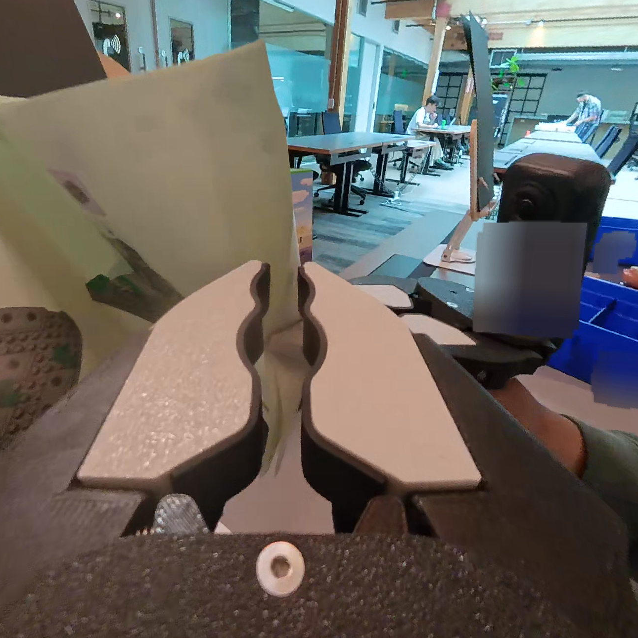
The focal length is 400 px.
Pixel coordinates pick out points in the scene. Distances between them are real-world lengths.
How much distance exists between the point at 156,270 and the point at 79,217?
9.1cm

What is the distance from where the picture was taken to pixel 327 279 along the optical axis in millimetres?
114

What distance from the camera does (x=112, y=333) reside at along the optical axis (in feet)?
0.715

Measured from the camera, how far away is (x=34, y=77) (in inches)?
7.89

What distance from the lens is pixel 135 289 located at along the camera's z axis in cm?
24.2

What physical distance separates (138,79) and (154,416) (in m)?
0.099

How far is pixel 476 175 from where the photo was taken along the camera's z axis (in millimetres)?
956

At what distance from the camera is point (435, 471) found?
2.70 inches

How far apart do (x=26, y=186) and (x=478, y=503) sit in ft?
0.765

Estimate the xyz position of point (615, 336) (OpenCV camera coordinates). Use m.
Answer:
(0.417, 0.019, 0.611)

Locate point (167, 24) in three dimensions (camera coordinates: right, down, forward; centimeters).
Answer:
(-191.5, -371.8, 459.4)

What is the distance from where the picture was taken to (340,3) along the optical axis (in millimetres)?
4677

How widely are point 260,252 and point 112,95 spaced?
6.6 cm

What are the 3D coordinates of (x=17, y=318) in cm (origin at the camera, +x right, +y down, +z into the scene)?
(-11.3, -0.1, 13.9)

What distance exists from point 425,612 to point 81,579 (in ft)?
0.133

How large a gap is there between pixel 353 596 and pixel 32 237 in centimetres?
21.7

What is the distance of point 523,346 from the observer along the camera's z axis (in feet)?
0.663

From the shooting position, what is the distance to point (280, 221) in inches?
5.28
